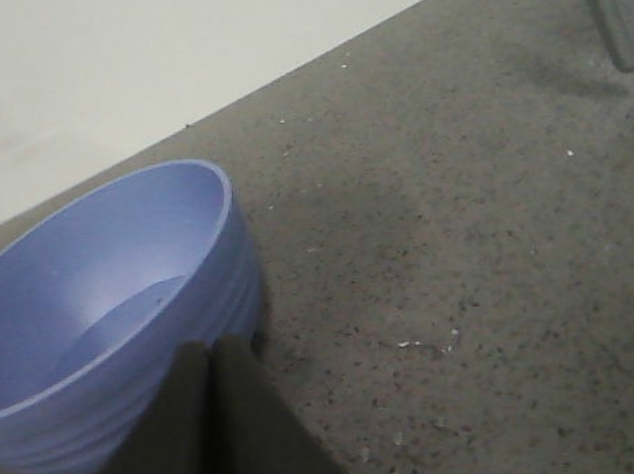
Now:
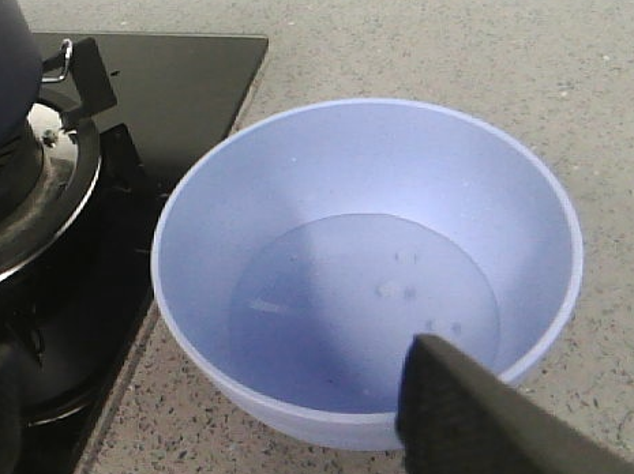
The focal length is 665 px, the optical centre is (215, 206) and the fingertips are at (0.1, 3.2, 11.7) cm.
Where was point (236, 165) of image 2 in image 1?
out of view
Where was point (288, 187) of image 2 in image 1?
[62, 299]
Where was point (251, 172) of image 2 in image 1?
[18, 297]
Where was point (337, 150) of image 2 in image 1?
[88, 248]
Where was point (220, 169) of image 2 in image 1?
out of view
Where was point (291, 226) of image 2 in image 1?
[82, 331]
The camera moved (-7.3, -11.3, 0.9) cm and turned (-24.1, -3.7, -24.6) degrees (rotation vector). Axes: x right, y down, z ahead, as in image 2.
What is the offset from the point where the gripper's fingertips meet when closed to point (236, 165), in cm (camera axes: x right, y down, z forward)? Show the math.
In image 1: out of view, so can't triangulate
Depth ~ 30.8 cm
Right of the camera = (x - centre x) * depth / focal length = (236 - 215) * 30.8 / 665 = 1.0 cm
Down from the camera = (y - centre y) * depth / focal length = (165 - 206) * 30.8 / 665 = -1.9 cm
From the fingertips = (right, down, depth) - fingertips = (1.0, -1.9, 30.8) - (0.1, 3.2, 11.7) = (0.9, -5.1, 19.1) cm
Would the fingertips close on that exact spot? no
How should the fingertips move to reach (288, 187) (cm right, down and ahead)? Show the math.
In image 1: (62, 299)
Lens distortion: small
With the camera's turn undone = (62, 299) rotated by (24.1, 3.7, 24.6) degrees = (135, -44)
Shift in y = -44 - 187 = -231 px
Pixels from centre = -44 - 206 = -250 px
Depth = (focal length * move down - pixels from centre * move ahead) / shift = (665 * (-11.3) - (-250) * 0.9) / (-231) = (-7514.5 - (-225)) / (-231) = -7289.5 / (-231) = 31.6 cm
Right of the camera = (x - centre x) * depth / focal length = (288 - 215) * 31.6 / 665 = 3.5 cm
Down from the camera = (y - centre y) * depth / focal length = (187 - 206) * 31.6 / 665 = -0.9 cm
From the fingertips = (right, down, depth) - fingertips = (3.5, -0.9, 31.6) - (0.1, 3.2, 11.7) = (3.4, -4.1, 19.9) cm
Would the fingertips close on that exact spot? no
